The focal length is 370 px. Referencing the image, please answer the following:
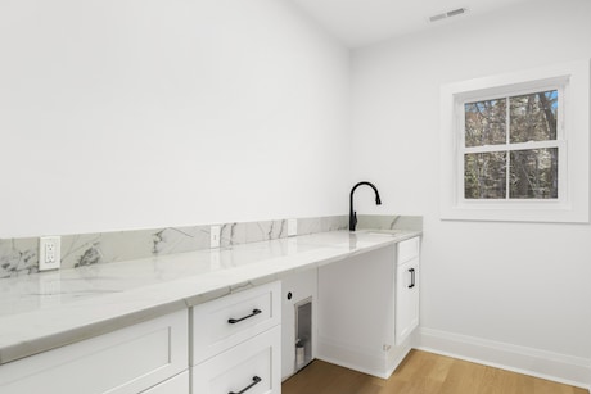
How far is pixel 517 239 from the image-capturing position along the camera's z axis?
104 inches

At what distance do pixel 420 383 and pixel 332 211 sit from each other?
1.31 metres

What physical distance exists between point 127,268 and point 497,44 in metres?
2.81

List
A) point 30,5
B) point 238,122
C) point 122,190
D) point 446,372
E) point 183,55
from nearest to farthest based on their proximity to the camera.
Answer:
1. point 30,5
2. point 122,190
3. point 183,55
4. point 238,122
5. point 446,372

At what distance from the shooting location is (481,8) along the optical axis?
107 inches

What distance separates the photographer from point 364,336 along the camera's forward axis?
8.01ft

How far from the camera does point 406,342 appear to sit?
279cm

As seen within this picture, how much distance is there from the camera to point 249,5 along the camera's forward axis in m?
2.13

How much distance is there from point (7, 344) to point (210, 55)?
63.5 inches

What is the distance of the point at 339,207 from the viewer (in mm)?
3077

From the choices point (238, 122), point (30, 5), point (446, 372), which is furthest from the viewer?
point (446, 372)

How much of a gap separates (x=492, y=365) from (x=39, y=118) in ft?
9.81

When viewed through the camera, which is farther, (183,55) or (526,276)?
(526,276)

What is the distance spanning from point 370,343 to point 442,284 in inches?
31.1

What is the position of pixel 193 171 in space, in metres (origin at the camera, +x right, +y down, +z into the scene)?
(-0.50, -0.12, 1.73)

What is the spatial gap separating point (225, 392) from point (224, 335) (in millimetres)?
177

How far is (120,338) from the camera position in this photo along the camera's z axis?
742 mm

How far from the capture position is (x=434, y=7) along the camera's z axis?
2.65 meters

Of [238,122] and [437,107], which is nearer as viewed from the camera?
[238,122]

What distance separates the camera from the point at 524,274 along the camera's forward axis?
8.53 feet

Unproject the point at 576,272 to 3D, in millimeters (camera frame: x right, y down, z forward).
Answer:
(1731, 479, 2480)

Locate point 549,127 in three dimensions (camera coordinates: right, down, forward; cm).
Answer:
(168, -46, 268)

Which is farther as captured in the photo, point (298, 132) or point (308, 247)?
point (298, 132)
